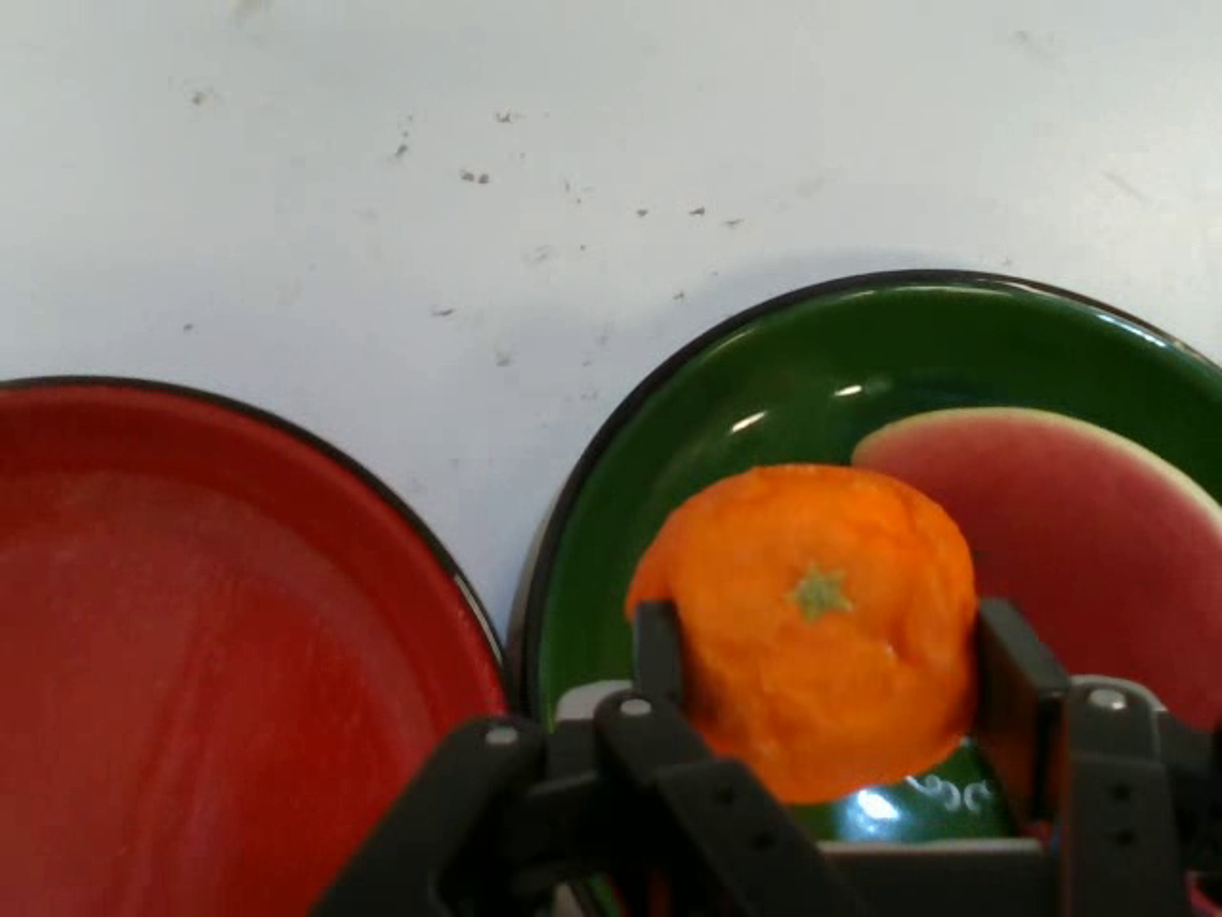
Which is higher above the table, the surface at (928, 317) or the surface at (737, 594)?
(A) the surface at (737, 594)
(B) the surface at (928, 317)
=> A
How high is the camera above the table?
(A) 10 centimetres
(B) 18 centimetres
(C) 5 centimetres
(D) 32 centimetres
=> D
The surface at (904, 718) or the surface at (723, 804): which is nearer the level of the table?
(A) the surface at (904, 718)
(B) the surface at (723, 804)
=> A
